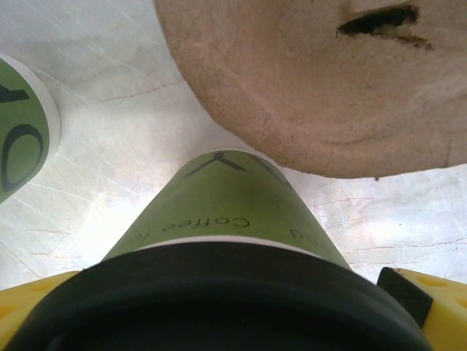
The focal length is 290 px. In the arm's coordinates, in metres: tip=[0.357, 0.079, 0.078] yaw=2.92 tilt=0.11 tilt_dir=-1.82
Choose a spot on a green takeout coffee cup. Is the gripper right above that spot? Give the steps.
Green takeout coffee cup: at (233, 212)
Where the gripper would land: (233, 198)
Error right in the picture ~ -0.001 m
Error up in the picture ~ 0.031 m, after correcting for the viewing angle (in raw pixels, the point is below the landing spot)
Picture right, in the arm's axes = (cos(yaw), sin(yaw)) = (cos(2.92), sin(2.92)) = (-0.976, 0.220)
Picture up, in the arm's axes = (-sin(yaw), cos(yaw)) = (-0.220, -0.976)
Move = error right * picture right + error up * picture up = -0.001 * (-0.976, 0.220) + 0.031 * (-0.220, -0.976) = (-0.006, -0.030) m
Goal = tip + move = (0.357, 0.079) + (-0.006, -0.030) = (0.351, 0.049) m
Distance to move = sqrt((-0.006)**2 + (-0.030)**2) = 0.031 m
Lined up (within 0.02 m)? 0.031 >= 0.02, so no
